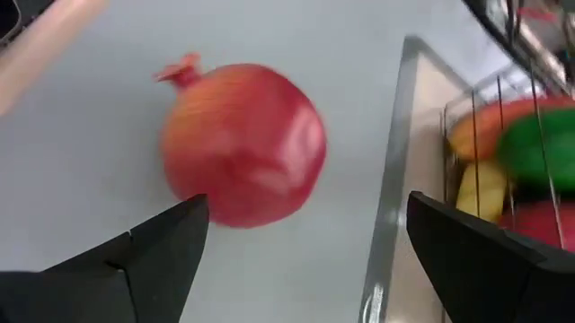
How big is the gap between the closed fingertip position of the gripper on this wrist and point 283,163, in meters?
0.023

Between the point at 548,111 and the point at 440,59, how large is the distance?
16.3cm

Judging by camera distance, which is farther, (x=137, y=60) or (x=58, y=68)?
(x=137, y=60)

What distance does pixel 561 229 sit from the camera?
0.186 meters

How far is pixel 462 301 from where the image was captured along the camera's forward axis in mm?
78

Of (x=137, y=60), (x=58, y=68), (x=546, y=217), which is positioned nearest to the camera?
(x=58, y=68)

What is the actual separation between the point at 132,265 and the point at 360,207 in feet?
0.631

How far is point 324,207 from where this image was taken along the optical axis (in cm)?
21.2

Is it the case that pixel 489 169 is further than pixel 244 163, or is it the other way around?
pixel 489 169

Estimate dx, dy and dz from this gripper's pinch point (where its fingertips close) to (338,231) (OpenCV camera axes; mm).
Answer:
(29, 33, 103)

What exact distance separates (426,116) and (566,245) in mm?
165

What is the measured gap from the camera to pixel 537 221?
20.7 centimetres

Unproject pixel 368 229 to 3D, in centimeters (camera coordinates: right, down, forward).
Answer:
(6.6, 5.4, 22.8)

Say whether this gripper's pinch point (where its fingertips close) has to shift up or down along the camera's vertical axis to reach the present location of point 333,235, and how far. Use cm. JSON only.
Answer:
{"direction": "down", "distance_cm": 3.5}

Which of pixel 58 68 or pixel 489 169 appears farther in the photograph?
pixel 489 169

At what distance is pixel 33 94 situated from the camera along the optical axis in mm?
142

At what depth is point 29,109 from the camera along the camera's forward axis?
0.140 metres

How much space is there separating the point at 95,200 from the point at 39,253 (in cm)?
3.0

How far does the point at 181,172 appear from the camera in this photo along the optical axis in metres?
0.124

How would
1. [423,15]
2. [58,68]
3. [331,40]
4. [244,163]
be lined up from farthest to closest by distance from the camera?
1. [423,15]
2. [331,40]
3. [58,68]
4. [244,163]

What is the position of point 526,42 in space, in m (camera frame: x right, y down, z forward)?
(0.457, -0.221, 0.545)

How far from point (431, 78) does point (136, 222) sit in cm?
34.0

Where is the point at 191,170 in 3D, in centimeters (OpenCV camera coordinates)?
(-3.8, 0.4, 12.1)

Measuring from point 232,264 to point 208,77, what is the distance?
10.4cm

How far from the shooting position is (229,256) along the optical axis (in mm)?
168

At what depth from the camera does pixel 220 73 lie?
0.129 m

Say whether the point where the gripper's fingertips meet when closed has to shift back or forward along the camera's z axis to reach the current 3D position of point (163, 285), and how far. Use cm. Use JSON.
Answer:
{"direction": "back", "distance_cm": 3.5}
